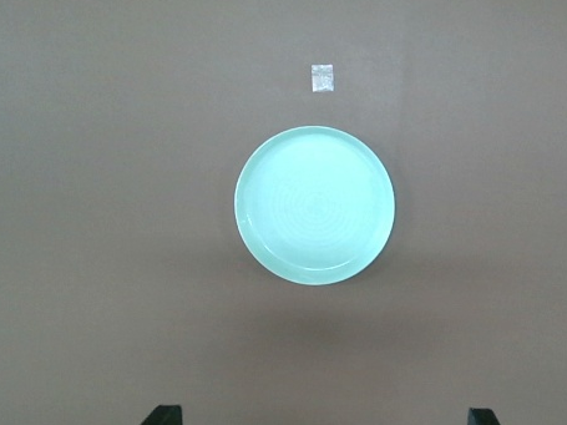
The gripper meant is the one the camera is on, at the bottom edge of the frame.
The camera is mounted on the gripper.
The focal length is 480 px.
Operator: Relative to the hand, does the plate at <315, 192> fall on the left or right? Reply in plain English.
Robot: From the hand's current position, the plate at <315, 192> is to the left.
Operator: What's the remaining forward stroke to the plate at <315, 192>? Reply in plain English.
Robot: In the gripper's forward direction, the gap from the tips to the plate at <315, 192> measures 41.4 cm.
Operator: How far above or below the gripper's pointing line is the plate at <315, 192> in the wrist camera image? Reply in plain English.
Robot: In the eye-in-hand camera, the up/down gap between the gripper's aim and the plate at <315, 192> is 7.7 cm up.
